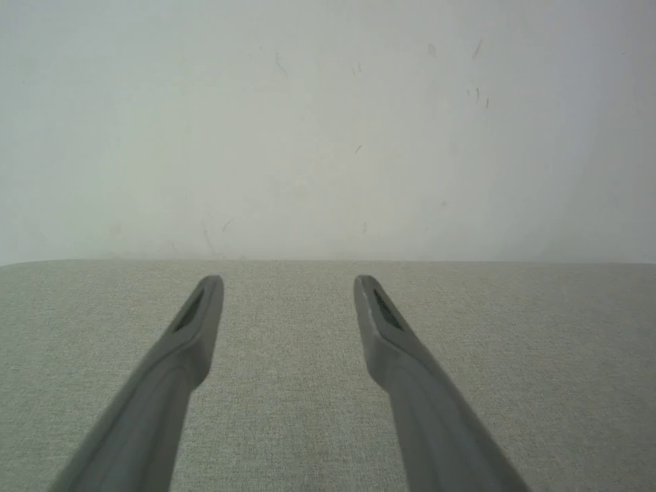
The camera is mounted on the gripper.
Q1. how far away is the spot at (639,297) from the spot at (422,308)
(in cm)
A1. 27.2 centimetres

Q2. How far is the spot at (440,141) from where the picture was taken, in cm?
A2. 52.1 centimetres

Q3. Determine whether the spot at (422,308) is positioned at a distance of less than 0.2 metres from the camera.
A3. no

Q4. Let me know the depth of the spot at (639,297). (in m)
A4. 0.397 metres

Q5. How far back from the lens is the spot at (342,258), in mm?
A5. 596 millimetres

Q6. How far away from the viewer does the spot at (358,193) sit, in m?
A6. 0.544 metres

